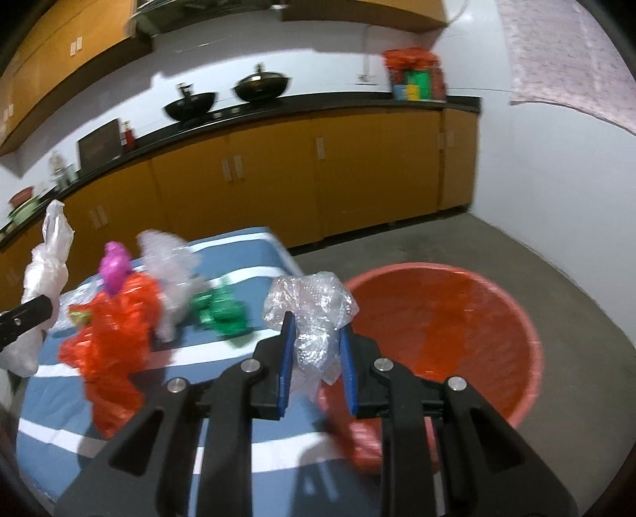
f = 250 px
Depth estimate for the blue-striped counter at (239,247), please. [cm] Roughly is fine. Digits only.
44
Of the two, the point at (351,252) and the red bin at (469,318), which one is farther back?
point at (351,252)
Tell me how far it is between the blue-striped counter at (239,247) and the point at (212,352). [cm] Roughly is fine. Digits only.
23
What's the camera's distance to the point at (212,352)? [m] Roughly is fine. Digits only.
0.25
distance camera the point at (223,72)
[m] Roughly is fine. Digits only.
1.12
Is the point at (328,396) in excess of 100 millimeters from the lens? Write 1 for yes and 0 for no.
1
